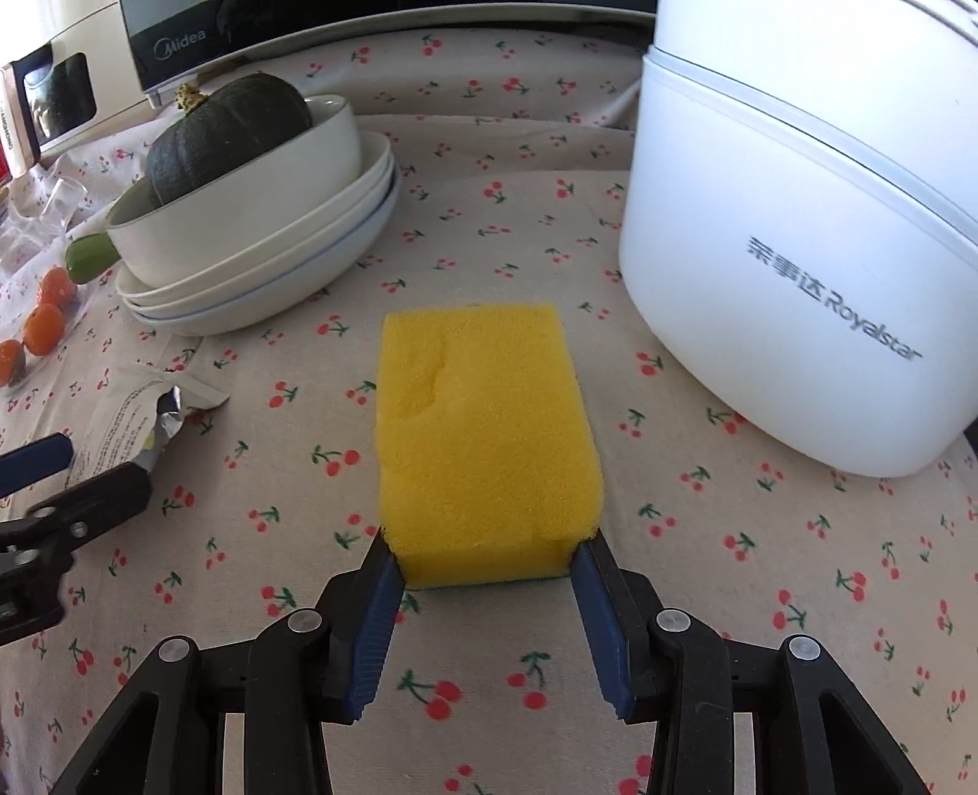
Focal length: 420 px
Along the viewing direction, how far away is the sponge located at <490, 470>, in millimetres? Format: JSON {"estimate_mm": 108}
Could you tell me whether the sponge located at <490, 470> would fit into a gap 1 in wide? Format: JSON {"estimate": false}
